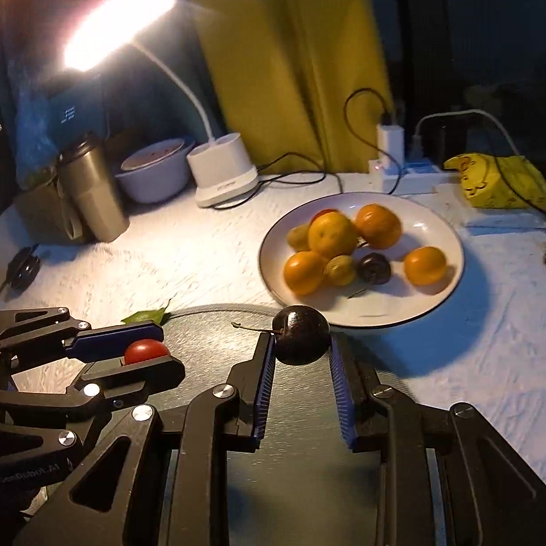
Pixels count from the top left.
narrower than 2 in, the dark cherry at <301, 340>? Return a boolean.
true
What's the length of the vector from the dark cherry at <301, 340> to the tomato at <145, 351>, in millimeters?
About 79 mm apart.
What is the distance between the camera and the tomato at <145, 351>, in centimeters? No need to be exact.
About 12 cm from the camera.
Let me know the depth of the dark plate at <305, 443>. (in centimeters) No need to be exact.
Its depth is about 14 cm.
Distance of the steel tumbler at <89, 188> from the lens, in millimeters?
Approximately 284 mm.
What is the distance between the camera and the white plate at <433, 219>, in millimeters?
Estimated at 241 mm.
